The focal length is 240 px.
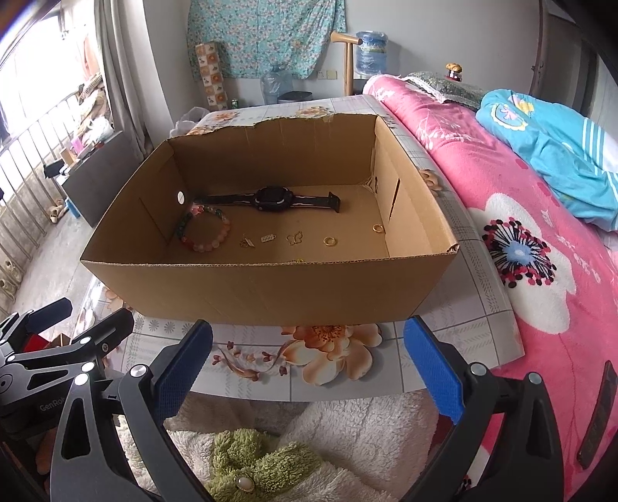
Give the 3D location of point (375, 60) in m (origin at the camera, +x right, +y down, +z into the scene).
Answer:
(0.541, -1.522, 1.332)

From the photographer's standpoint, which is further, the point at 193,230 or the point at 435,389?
the point at 193,230

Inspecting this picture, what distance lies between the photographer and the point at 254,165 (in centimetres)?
31.3

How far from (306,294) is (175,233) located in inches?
9.72

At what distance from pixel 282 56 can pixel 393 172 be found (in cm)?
205.2

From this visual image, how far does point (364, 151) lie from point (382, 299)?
21.7 cm

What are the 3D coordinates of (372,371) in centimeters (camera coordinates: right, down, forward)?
(6.0, 10.3, 18.9)

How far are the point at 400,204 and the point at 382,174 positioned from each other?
0.08 meters

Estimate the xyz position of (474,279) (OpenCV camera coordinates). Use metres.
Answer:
(0.184, 0.026, 0.212)

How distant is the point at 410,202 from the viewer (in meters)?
0.19

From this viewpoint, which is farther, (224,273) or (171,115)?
(171,115)

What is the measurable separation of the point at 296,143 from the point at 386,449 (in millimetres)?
374

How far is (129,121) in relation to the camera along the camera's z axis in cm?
120.6

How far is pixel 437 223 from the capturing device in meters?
0.14

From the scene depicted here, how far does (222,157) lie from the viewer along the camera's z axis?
0.30 meters

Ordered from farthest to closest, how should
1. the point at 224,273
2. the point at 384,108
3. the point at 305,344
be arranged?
the point at 384,108
the point at 305,344
the point at 224,273

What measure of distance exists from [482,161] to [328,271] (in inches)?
16.46

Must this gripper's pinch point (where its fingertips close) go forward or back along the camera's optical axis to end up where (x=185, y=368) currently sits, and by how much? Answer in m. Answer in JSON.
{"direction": "back", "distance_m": 0.051}

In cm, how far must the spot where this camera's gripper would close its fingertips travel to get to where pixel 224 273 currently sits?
5.6

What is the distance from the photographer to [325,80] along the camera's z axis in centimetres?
166.9

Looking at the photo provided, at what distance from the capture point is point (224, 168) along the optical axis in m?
0.32

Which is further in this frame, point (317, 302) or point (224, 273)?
point (317, 302)

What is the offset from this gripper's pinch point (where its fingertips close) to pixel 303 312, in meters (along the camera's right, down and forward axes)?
(-0.004, 0.009, 0.058)

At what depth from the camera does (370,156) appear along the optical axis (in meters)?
0.30

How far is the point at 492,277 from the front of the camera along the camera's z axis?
0.21 metres

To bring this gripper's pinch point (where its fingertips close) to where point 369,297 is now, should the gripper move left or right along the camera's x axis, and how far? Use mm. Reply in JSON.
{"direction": "right", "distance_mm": 44}

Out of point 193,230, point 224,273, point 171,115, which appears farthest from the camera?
point 171,115
